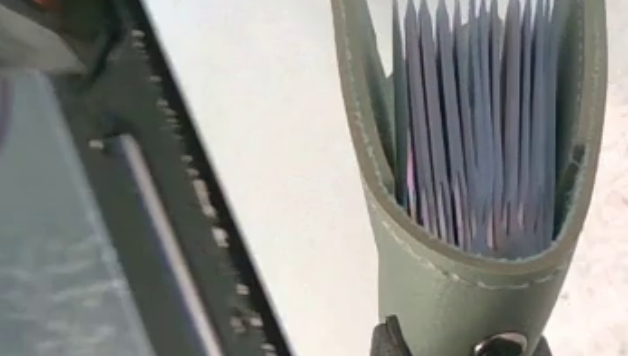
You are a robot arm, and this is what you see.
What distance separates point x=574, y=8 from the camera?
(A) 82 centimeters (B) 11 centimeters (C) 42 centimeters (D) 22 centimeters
B
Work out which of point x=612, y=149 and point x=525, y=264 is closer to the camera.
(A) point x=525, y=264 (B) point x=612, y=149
A
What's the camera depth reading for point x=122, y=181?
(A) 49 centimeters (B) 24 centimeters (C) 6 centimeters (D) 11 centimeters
A
